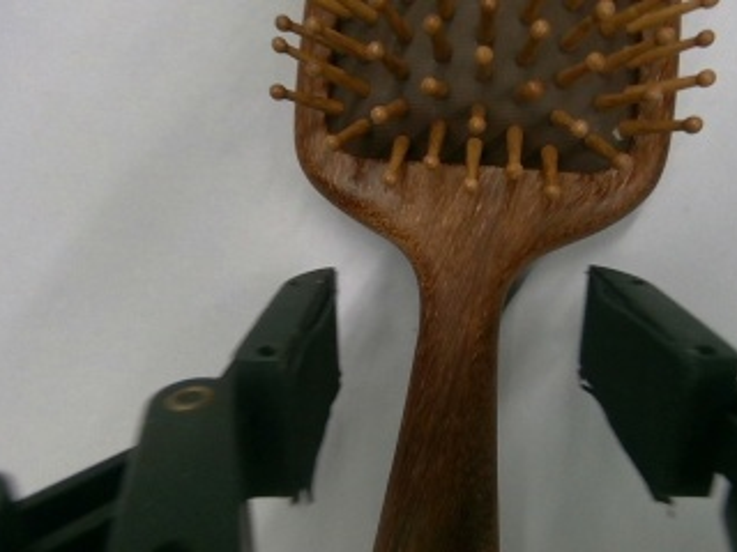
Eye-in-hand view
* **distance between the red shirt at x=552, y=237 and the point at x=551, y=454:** Not visible.
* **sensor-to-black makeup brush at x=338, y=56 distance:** Black makeup brush not visible.
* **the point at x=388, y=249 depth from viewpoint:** 12 cm.
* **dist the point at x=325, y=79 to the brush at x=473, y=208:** 4 cm.
